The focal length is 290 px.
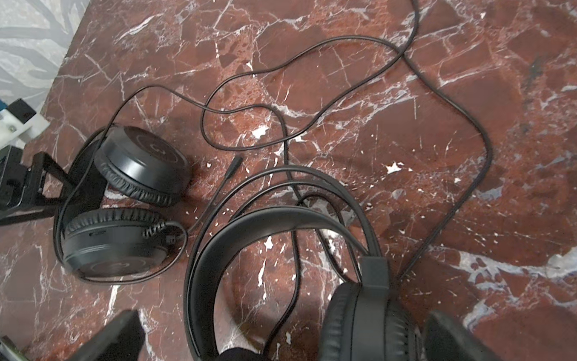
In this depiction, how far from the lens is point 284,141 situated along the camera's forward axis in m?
0.327

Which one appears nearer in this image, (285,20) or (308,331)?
(308,331)

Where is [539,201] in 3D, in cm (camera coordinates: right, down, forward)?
(19.1, 1.4, 22.8)

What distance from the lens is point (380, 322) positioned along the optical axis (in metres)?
0.166

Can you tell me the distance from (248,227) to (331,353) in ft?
0.458

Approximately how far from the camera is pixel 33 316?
41.9cm

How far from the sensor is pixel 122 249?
0.277 m

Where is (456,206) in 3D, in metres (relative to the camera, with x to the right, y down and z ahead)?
(0.139, 0.019, 0.246)

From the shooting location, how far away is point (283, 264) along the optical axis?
11.57 inches

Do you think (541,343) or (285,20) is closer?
(541,343)

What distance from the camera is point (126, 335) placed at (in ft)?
0.287

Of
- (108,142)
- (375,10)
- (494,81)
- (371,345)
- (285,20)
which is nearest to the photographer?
(371,345)

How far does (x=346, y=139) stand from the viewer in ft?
0.986

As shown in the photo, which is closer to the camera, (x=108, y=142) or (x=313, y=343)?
(x=313, y=343)

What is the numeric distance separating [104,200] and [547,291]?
50.6 centimetres

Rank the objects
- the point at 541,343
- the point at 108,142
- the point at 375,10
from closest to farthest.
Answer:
the point at 541,343 → the point at 108,142 → the point at 375,10

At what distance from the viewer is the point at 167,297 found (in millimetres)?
337

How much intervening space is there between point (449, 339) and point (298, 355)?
0.701ft

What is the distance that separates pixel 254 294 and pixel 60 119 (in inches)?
20.52

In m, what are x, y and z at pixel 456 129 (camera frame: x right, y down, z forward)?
(0.151, -0.044, 0.263)

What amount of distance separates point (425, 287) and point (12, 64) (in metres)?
0.843

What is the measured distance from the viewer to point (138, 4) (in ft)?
1.768

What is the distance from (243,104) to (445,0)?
249mm
